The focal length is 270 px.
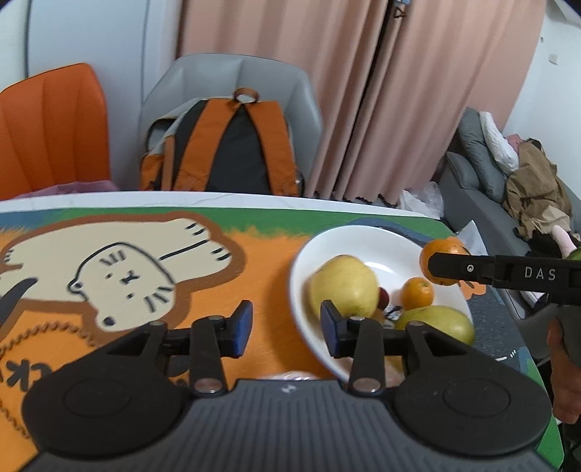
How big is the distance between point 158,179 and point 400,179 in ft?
5.57

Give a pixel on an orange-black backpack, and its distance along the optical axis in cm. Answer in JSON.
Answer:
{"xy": [222, 149], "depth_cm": 54.9}

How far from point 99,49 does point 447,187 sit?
2.15 meters

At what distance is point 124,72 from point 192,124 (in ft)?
1.40

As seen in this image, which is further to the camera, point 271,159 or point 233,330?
point 271,159

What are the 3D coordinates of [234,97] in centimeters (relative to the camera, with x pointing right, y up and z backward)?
(-12.6, 34.3, -57.0)

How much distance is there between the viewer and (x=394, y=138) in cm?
151.6

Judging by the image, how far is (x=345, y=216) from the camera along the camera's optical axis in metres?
0.40

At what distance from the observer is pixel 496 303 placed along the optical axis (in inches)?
12.73

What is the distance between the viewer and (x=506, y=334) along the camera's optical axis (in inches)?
11.06

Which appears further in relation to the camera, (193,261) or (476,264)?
(193,261)

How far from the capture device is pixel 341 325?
11.1cm

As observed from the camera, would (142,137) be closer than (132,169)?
Yes

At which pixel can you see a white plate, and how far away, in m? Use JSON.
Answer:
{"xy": [367, 236], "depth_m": 0.313}

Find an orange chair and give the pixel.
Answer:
(51, 134)

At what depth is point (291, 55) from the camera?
1098mm

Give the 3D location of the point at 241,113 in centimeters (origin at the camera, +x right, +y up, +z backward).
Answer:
(-11.0, 30.3, -58.3)

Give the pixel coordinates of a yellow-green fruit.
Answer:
(441, 323)

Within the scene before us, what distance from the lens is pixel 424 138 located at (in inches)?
61.36

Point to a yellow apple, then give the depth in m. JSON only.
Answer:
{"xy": [343, 285], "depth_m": 0.209}

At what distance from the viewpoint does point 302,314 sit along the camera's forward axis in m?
0.21

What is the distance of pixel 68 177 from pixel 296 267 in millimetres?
872
